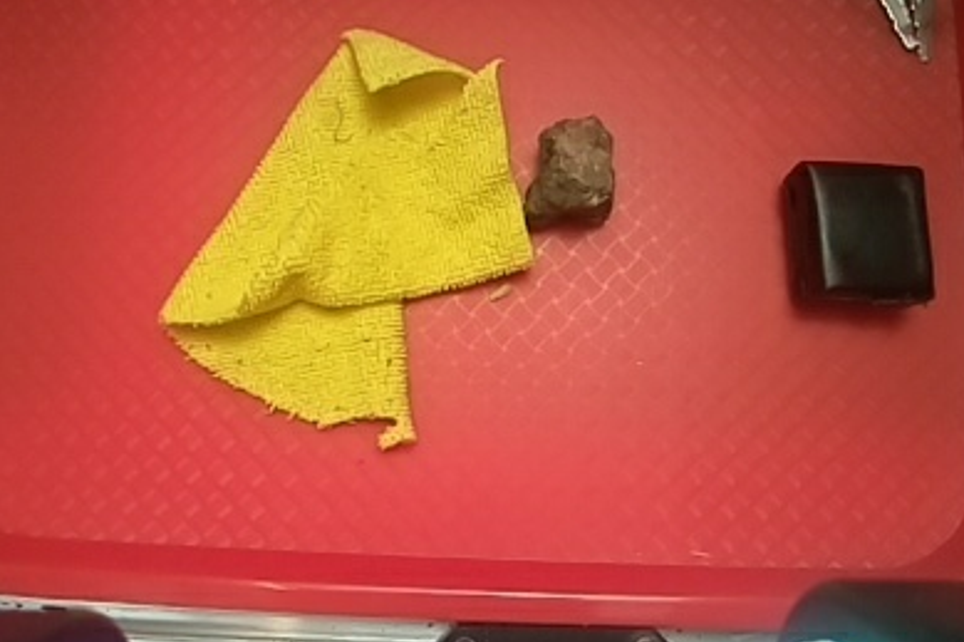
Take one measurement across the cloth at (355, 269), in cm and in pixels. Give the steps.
Real span ≈ 14.5 cm
Opposite edges: (267, 405), (491, 63)
Span in pixels = sqrt((491 - 267)^2 + (405 - 63)^2) = 409 px
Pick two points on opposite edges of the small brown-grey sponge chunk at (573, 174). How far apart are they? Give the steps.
Real span ≈ 2.7 cm
Opposite edges: (534, 174), (613, 174)
Span in pixels = 613 - 534 = 79 px
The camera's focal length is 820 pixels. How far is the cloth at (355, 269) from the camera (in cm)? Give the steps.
Depth = focal length * real span / span in pixels = 820 * 14.5 / 409 = 29.1 cm
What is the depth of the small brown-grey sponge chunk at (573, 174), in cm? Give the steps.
Depth = focal length * real span / span in pixels = 820 * 2.7 / 79 = 28.0 cm
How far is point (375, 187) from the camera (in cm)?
29.7
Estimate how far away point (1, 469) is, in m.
0.299
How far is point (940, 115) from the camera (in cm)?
29.6
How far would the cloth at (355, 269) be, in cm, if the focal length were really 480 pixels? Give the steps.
Depth = focal length * real span / span in pixels = 480 * 14.5 / 409 = 17.0 cm
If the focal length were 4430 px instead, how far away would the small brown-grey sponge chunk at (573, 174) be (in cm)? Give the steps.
Depth = focal length * real span / span in pixels = 4430 * 2.7 / 79 = 151.4 cm
